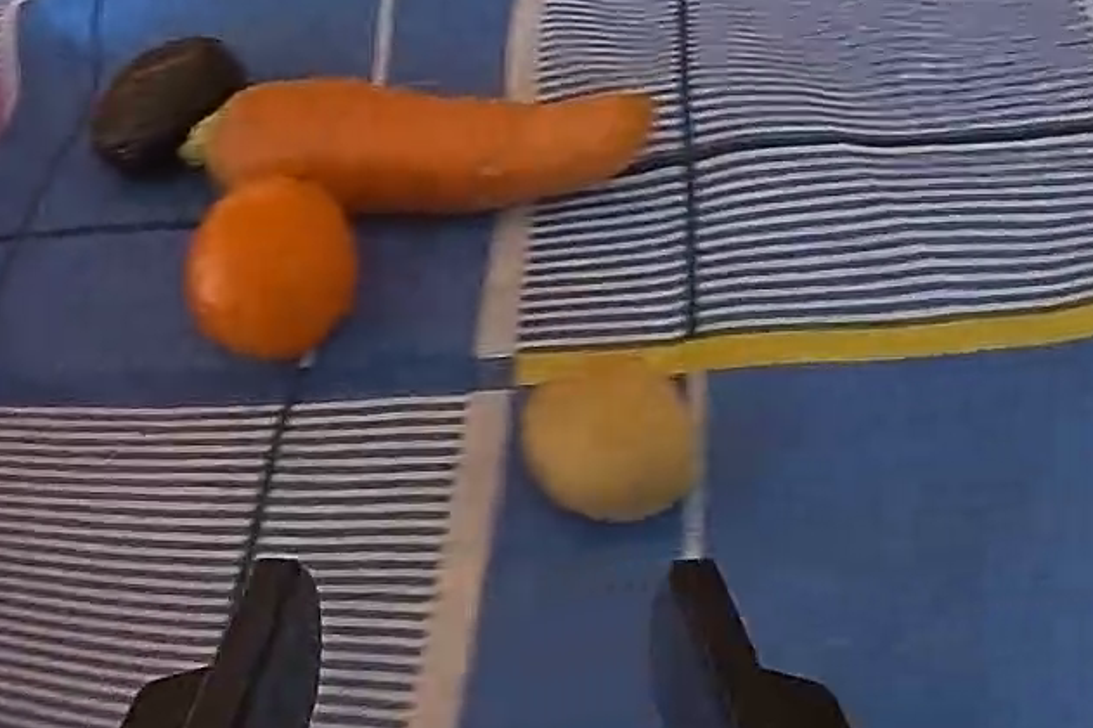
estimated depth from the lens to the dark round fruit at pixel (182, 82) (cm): 25.2
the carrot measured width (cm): 2.5
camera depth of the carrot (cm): 21.6
